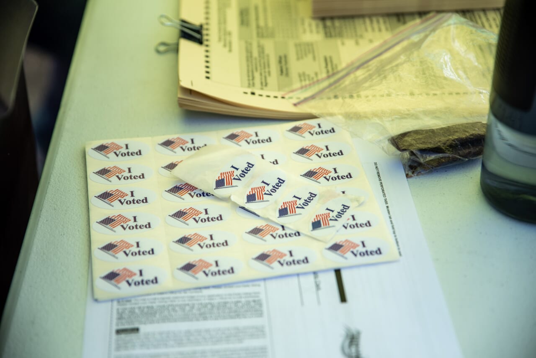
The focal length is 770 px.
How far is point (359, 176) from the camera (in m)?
0.57
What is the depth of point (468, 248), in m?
0.53
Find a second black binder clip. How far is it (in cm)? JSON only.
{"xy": [183, 33], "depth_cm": 67.5}
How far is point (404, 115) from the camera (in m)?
0.60
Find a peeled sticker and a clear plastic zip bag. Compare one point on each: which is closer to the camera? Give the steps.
Peeled sticker: at (269, 190), depth ≈ 55.9 cm
Clear plastic zip bag: at (414, 93), depth ≈ 61.5 cm
Depths: 55.9 < 61.5
Closer to the camera: peeled sticker
